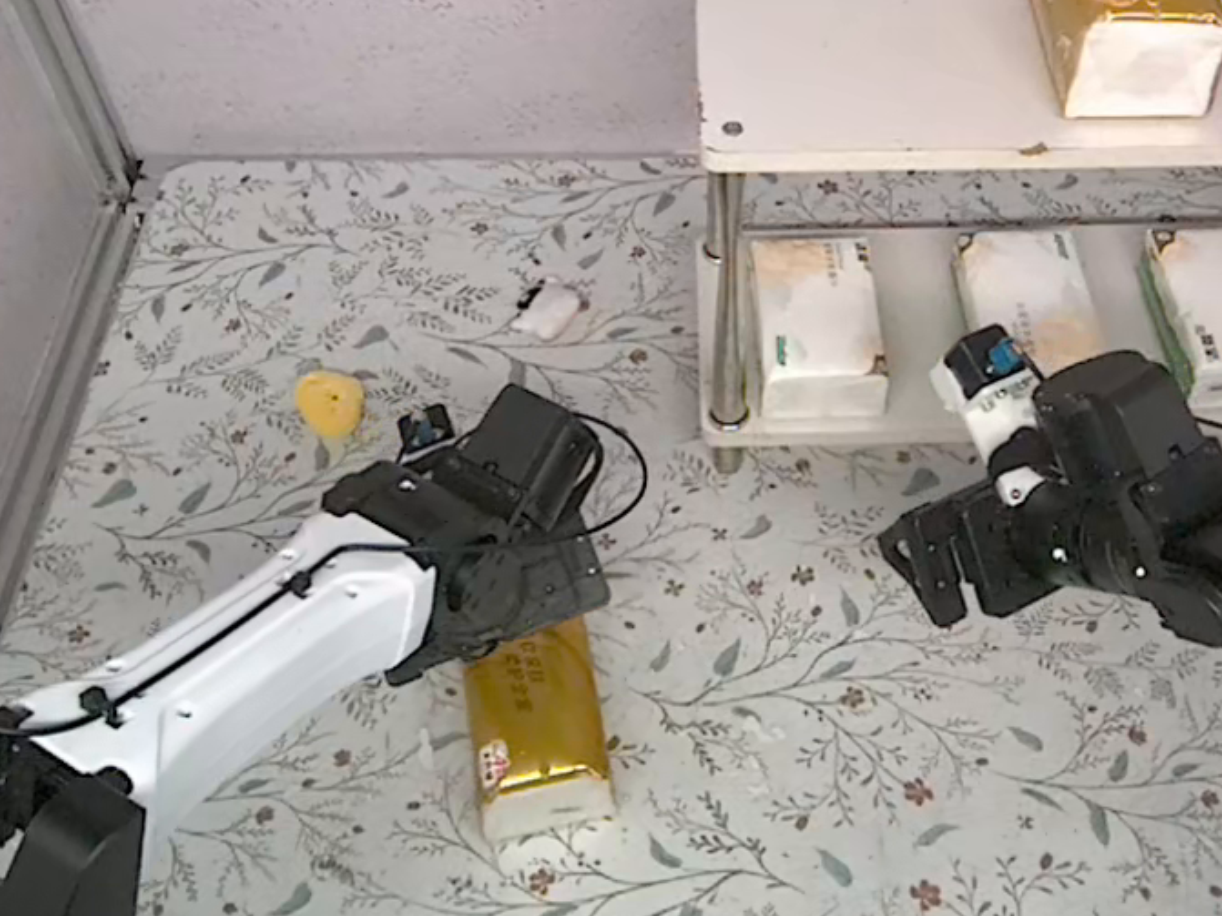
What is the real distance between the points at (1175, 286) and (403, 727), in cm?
63.7
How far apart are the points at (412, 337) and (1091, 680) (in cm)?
58.8
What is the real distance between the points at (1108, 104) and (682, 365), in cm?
45.0
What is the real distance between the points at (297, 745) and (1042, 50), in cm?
65.8
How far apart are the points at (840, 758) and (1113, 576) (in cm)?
30.5
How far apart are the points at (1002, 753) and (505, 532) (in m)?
0.43
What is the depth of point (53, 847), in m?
0.42
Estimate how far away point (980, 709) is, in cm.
91.7
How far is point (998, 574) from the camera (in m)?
0.73
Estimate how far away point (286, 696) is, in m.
0.53
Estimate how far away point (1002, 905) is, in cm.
83.3
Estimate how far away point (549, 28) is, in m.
1.16
